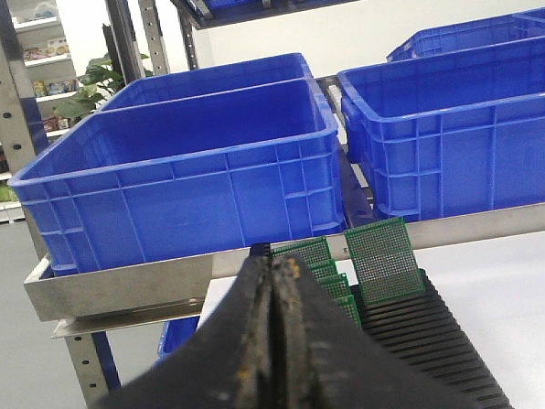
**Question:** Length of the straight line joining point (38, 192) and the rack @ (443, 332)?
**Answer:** 48.2 cm

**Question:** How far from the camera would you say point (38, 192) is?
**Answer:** 56.2 cm

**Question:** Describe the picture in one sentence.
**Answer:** Large blue plastic bins sit on a metal rack behind a white surface with a black ribbed strip and green mesh pieces, while a dark, blurry gripper shows in the foreground.

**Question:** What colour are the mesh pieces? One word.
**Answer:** Green

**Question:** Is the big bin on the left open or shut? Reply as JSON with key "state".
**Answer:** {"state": "open"}

